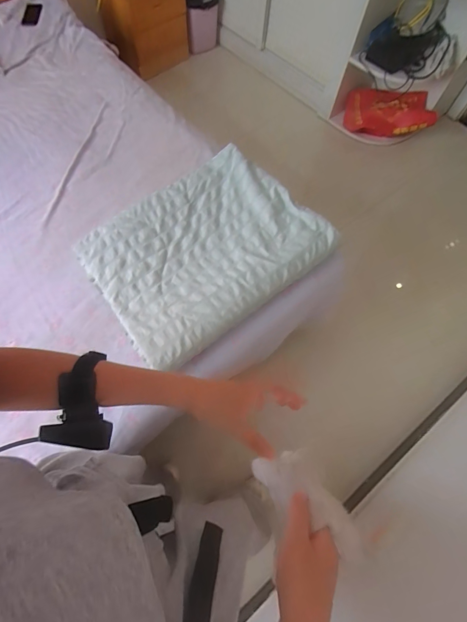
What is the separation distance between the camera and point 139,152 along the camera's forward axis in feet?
3.674

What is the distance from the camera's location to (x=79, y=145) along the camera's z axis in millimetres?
1130

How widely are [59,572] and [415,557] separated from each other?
0.907 m

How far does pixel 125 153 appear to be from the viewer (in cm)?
111.8

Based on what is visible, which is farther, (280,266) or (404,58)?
(404,58)

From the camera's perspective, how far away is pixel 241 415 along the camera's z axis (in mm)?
379

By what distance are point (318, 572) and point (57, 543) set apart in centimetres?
23.2

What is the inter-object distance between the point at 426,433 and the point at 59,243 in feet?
4.444

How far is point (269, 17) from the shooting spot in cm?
167.5

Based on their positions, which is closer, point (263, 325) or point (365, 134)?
point (263, 325)

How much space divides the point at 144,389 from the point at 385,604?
76.8 centimetres

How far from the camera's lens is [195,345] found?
80.1cm

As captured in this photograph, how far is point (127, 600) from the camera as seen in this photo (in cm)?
21.8

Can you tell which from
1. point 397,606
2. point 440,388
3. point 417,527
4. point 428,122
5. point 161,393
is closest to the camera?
point 161,393

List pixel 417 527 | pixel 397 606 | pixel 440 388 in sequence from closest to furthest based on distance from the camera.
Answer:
1. pixel 397 606
2. pixel 417 527
3. pixel 440 388

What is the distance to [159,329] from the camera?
80.4cm

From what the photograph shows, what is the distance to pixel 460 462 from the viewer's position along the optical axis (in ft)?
3.306

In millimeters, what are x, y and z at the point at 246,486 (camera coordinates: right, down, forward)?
(36, 566, 1126)

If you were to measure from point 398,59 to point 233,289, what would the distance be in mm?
1496

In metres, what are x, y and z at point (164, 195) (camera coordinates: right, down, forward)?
(-0.213, -0.354, 0.969)

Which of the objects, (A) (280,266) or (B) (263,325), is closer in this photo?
(A) (280,266)

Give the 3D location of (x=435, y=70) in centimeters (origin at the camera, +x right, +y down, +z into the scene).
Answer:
(90.7, -109.2, 148.8)

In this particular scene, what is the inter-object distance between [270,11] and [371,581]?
92.07 inches
